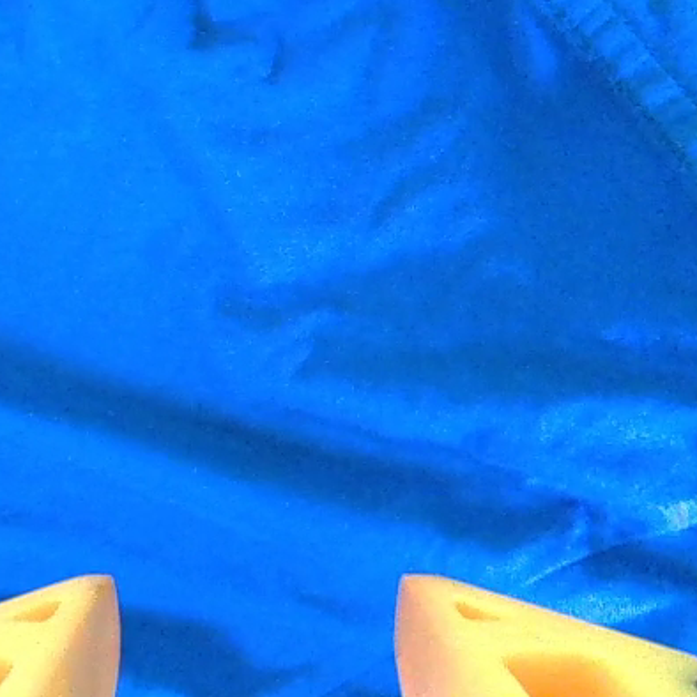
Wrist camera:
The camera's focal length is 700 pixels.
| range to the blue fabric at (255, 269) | 21.8 centimetres |
